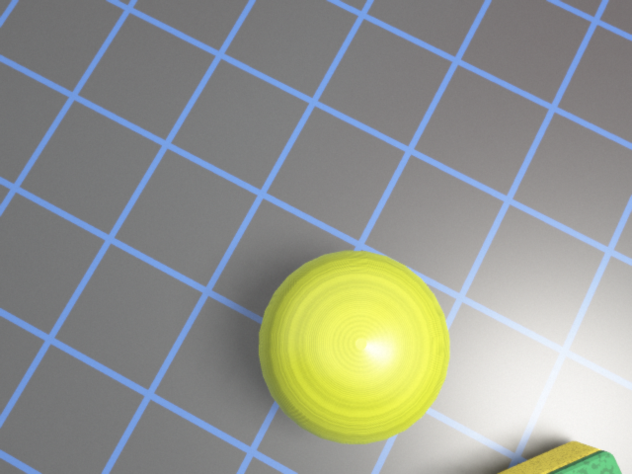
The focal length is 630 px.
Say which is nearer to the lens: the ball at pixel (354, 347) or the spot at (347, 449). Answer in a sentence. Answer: The ball at pixel (354, 347) is nearer the lens.
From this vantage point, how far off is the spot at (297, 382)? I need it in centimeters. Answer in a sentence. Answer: Its depth is about 21.1 cm.
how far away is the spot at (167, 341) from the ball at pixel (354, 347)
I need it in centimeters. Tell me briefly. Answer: approx 10.5 cm
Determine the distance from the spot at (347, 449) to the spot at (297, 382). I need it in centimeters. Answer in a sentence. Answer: I'd say 7.2 cm.
